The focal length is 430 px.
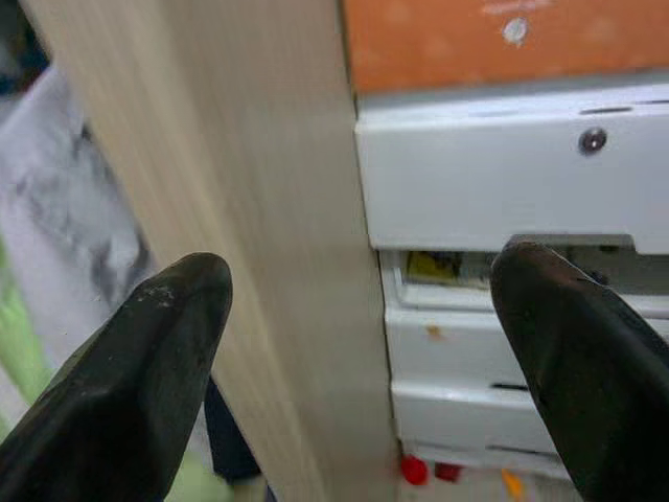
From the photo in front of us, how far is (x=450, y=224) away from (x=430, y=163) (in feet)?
0.248

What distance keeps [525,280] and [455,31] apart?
1.067 ft

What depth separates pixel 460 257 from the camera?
599 mm

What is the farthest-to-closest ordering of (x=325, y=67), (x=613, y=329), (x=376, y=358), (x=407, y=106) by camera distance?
(x=376, y=358) > (x=407, y=106) > (x=325, y=67) > (x=613, y=329)

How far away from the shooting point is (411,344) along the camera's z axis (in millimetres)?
615

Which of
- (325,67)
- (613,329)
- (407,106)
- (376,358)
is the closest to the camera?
(613,329)

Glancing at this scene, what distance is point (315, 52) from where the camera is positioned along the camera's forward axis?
299 mm

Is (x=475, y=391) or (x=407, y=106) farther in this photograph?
(x=475, y=391)

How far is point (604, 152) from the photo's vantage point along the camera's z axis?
0.370 meters

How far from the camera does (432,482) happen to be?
87.5 cm

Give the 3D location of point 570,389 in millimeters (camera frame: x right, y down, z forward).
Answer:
(39, 24, 72)

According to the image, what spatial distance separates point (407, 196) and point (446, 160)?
0.056 meters

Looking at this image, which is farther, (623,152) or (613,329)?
(623,152)

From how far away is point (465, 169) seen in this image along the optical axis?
1.345 feet

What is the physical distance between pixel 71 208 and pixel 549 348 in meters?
0.409

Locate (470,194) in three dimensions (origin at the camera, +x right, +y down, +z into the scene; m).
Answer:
(0.132, -0.055, 0.425)

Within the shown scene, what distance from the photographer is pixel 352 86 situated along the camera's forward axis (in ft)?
1.302

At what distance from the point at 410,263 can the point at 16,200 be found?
1.491ft

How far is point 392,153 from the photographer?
0.416 m

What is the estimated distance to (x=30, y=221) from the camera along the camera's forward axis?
376 millimetres

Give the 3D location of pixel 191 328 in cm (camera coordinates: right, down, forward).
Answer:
(-2.6, 1.4, 7.5)

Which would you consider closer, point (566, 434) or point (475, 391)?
point (566, 434)

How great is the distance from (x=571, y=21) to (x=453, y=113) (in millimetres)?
110
